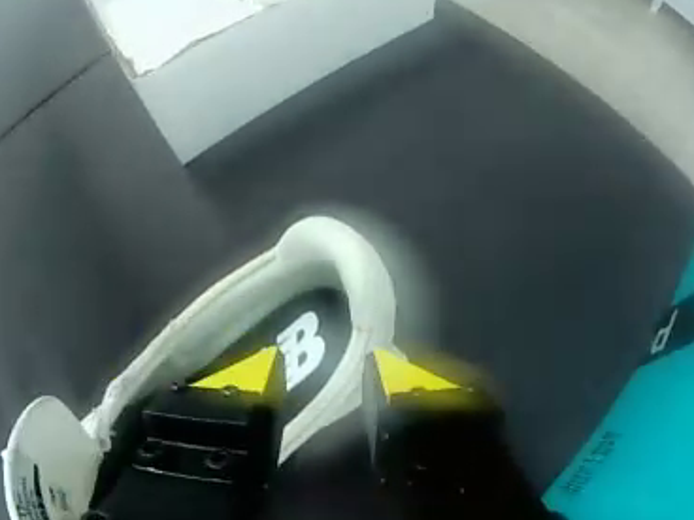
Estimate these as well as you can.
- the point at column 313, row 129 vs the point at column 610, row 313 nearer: point at column 610, row 313
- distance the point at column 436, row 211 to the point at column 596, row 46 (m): 1.801
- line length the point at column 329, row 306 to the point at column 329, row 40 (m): 0.213
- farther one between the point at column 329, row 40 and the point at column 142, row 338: point at column 329, row 40
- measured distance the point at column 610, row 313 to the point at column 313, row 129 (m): 0.270
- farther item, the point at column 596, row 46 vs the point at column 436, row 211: point at column 596, row 46
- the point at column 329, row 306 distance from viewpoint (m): 0.242
